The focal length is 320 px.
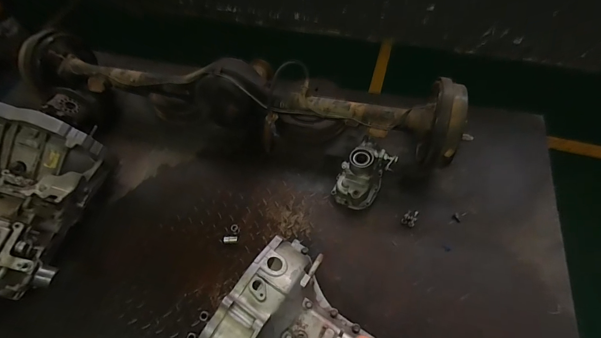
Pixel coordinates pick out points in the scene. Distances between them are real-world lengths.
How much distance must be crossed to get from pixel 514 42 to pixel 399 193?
1.929m

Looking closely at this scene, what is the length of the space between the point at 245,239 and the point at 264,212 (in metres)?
0.101

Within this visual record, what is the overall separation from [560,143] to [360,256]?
1808 millimetres

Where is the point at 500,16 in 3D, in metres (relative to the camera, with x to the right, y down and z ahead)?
(1.299, -0.992, 2.099)

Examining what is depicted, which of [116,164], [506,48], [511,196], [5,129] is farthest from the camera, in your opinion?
[506,48]

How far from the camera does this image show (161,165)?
1092 millimetres

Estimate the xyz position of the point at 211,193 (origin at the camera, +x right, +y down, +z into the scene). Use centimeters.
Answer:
(-28.5, 7.9, 103.3)

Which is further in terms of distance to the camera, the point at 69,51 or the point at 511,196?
the point at 69,51

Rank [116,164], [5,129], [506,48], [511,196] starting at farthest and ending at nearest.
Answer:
[506,48] > [116,164] > [511,196] > [5,129]

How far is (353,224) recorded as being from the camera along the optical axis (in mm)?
935

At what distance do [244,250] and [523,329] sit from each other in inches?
28.20

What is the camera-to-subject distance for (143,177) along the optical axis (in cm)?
106.4

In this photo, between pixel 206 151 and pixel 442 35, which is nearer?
pixel 206 151

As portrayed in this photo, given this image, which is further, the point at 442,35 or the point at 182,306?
the point at 442,35

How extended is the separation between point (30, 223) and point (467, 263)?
1122mm

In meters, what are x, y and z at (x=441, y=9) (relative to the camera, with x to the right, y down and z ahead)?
(0.930, -1.053, 2.126)

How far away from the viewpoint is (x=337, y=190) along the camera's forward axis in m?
0.970

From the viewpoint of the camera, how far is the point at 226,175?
3.528ft

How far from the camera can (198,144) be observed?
1.137m

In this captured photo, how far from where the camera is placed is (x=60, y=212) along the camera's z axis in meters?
0.842

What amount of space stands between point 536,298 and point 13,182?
1.315 metres

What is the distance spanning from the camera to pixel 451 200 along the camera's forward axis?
3.139 feet

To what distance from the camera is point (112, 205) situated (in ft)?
3.320
